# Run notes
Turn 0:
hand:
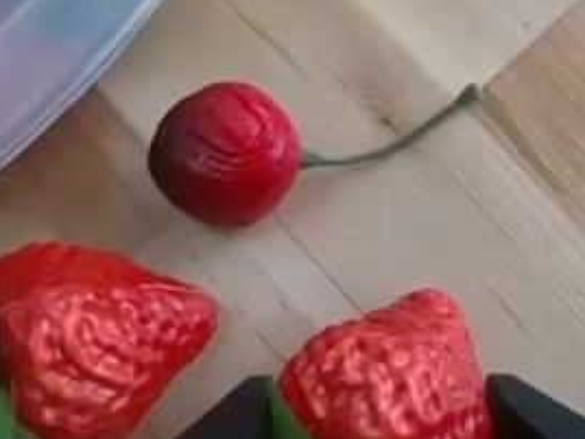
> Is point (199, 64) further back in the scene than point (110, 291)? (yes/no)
Yes
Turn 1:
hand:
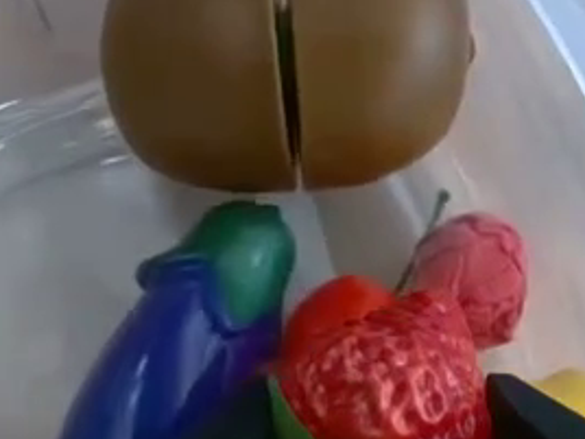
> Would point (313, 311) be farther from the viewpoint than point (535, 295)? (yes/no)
No
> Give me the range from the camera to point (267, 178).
About 0.124 m
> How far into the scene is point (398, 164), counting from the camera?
About 0.127 m
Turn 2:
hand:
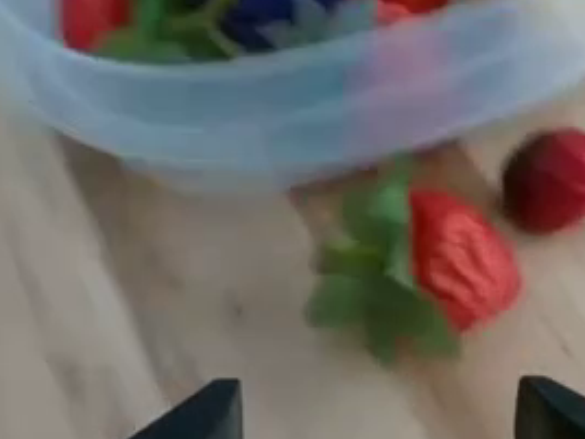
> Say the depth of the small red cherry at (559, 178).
About 0.148 m
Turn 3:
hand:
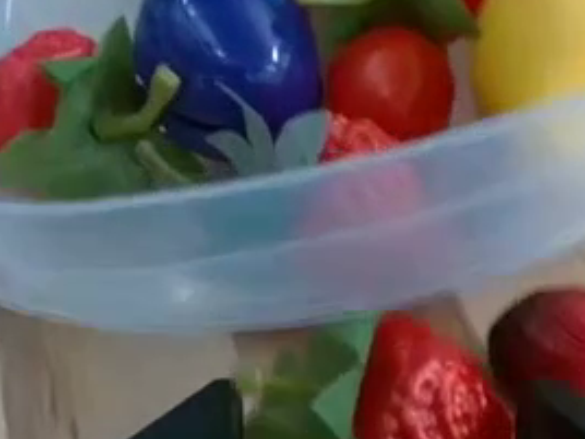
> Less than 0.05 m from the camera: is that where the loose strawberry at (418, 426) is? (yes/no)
No
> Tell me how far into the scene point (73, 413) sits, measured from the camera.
About 0.129 m
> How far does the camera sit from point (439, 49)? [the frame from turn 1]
About 0.118 m
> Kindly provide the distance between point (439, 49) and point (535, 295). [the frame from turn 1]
About 0.065 m
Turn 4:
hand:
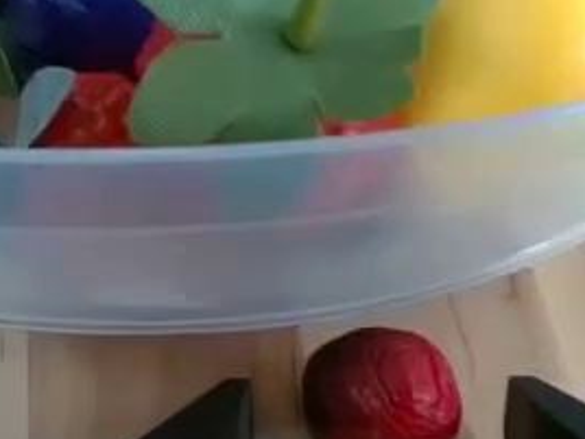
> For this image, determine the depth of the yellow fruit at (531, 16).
About 0.094 m
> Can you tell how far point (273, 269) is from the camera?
About 0.078 m
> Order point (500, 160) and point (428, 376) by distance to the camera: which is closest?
Point (500, 160)
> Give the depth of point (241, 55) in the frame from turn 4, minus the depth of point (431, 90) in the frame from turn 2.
-0.043 m
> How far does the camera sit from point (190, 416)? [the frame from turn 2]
About 0.089 m
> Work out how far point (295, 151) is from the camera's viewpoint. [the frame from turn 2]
About 0.129 m
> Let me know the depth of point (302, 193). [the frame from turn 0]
About 0.123 m
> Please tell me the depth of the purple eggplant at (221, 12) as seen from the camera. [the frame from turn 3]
About 0.129 m
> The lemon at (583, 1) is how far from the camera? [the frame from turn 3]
About 0.116 m
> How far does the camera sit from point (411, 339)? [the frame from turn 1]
About 0.097 m
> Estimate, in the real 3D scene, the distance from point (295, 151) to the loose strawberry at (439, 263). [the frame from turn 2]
About 0.033 m
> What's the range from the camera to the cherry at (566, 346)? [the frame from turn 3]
About 0.111 m
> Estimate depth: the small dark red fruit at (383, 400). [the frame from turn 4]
About 0.096 m
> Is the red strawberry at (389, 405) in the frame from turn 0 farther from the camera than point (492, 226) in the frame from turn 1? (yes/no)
No
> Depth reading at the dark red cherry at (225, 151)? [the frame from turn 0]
About 0.107 m
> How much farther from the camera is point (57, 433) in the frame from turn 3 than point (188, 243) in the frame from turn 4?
0.052 m
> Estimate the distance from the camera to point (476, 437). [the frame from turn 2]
About 0.137 m
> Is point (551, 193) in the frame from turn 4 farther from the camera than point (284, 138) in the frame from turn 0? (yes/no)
No
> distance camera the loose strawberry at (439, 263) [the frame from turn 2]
About 0.131 m
